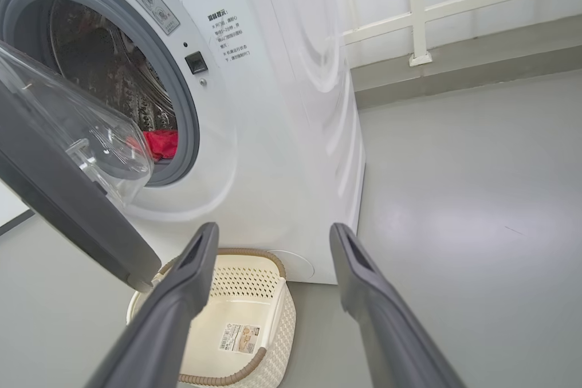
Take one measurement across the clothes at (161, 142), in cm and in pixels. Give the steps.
Real span ≈ 5.8 cm
Edges: (160, 129), (163, 159)
Span in pixels = √((163 − 160)² + (159 − 129)²) = 30 px
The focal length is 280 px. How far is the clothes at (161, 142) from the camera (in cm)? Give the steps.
Depth = focal length × real span ÷ span in pixels = 280 × 5.8 ÷ 30 = 54.1 cm
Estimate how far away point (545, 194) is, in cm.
54.1
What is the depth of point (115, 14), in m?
0.316
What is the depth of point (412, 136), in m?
0.839
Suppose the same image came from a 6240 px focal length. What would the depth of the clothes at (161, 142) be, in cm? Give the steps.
Depth = focal length × real span ÷ span in pixels = 6240 × 5.8 ÷ 30 = 1206.4 cm
